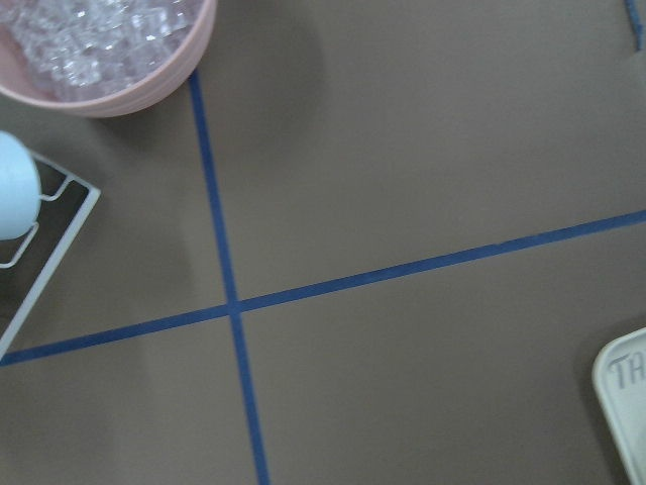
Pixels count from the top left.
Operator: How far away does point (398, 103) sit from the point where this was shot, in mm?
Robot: The distance from the camera to point (398, 103) is 420 mm.
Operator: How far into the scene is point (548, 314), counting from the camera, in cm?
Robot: Measured from the camera, point (548, 314) is 40.1 cm away.
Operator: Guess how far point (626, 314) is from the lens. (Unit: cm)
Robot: Point (626, 314) is at a depth of 40.0 cm.
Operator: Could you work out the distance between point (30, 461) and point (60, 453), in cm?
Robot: Between point (30, 461) and point (60, 453), the distance is 2.6 cm.
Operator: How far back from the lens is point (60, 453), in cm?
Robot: The distance between the lens and point (60, 453) is 39.4 cm.
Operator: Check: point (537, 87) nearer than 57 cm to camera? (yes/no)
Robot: yes
